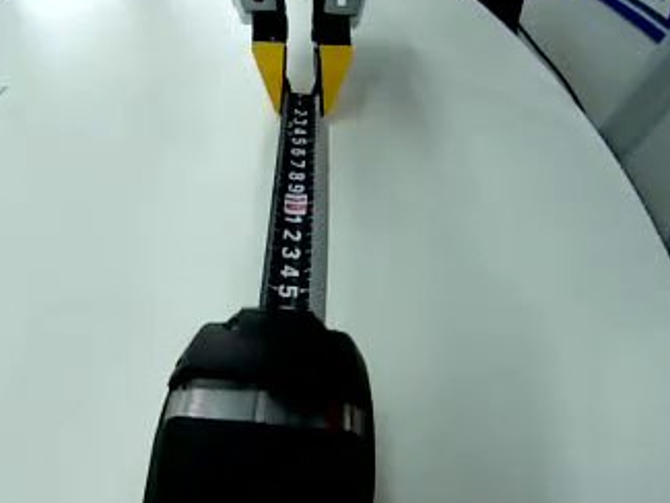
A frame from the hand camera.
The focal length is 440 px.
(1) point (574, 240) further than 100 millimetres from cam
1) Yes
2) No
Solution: 1
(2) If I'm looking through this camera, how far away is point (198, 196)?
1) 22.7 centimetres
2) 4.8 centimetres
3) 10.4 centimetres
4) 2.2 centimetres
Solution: 1
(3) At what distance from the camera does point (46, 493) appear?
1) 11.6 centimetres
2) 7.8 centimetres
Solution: 1
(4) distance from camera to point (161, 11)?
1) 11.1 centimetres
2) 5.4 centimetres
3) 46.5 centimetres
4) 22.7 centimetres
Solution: 3
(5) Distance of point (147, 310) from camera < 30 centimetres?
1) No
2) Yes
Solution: 2
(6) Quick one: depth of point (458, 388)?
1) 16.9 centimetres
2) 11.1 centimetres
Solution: 1
